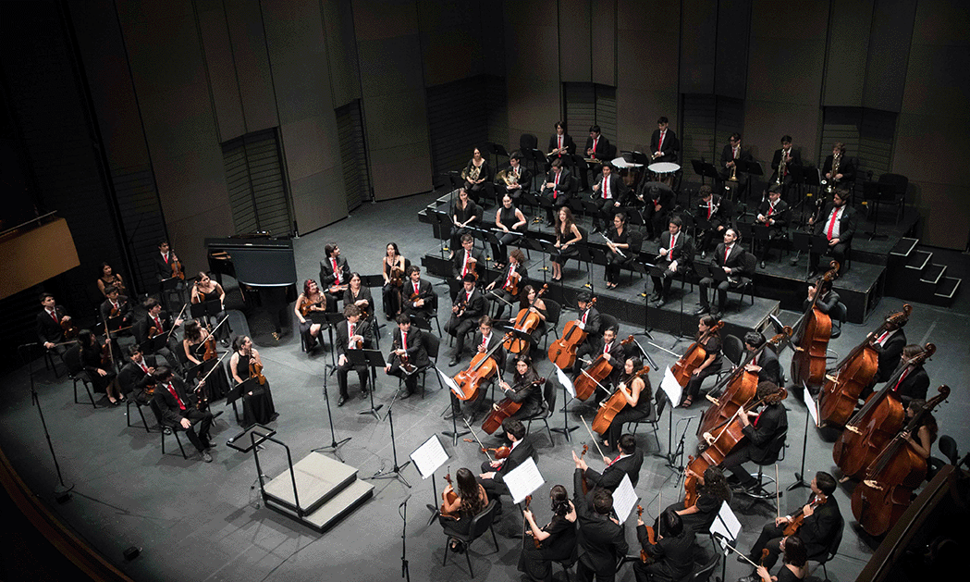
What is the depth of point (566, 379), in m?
9.398
